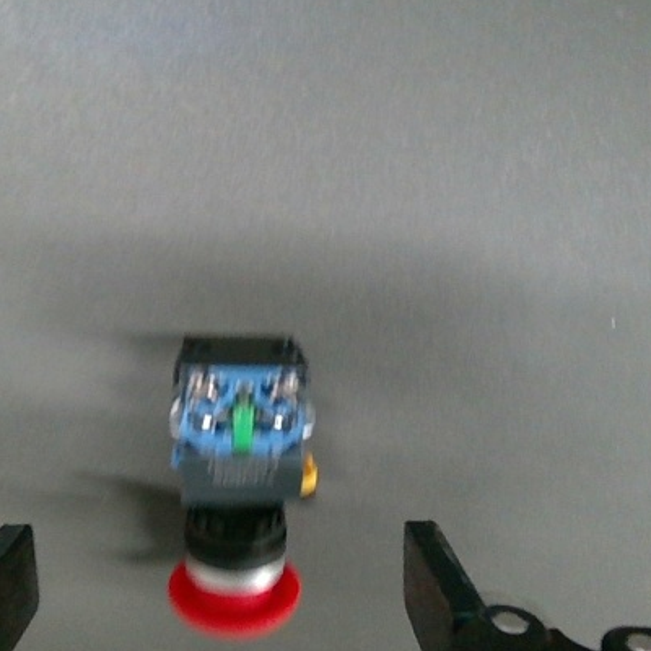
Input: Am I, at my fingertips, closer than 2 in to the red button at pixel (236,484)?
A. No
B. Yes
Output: B
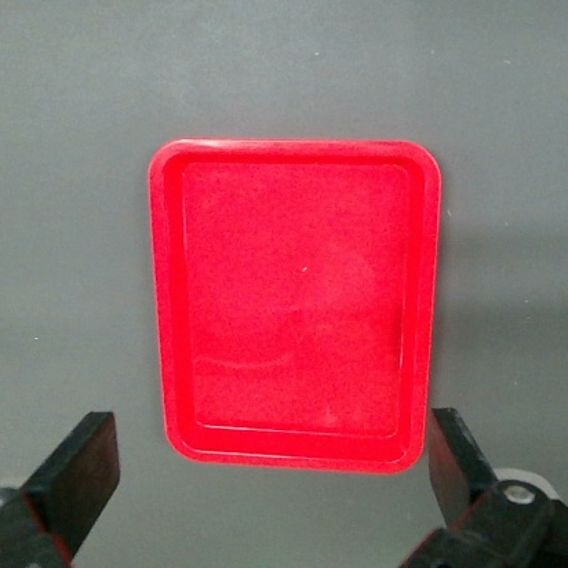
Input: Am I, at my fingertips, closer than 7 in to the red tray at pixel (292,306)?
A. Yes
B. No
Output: B
